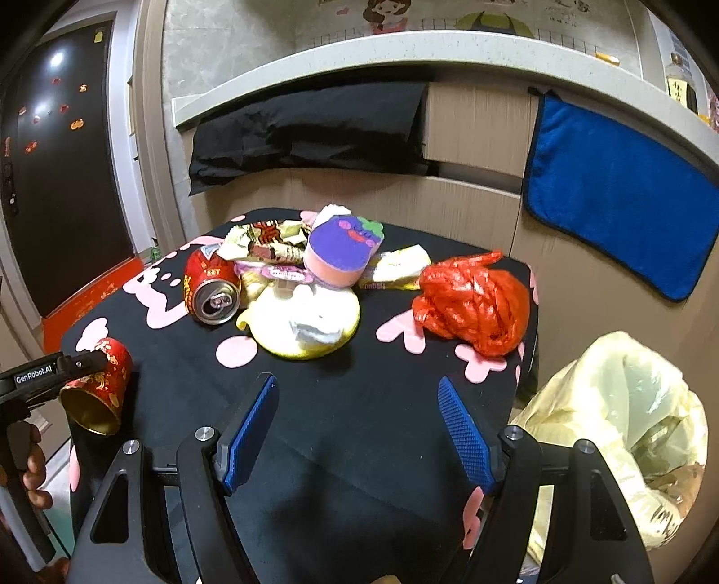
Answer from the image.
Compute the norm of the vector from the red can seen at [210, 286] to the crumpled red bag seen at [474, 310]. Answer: 251 millimeters
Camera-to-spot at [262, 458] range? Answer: 164 millimeters
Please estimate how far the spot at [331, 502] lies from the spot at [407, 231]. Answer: 395 millimeters
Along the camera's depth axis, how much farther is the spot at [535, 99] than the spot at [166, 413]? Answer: 50 millimeters
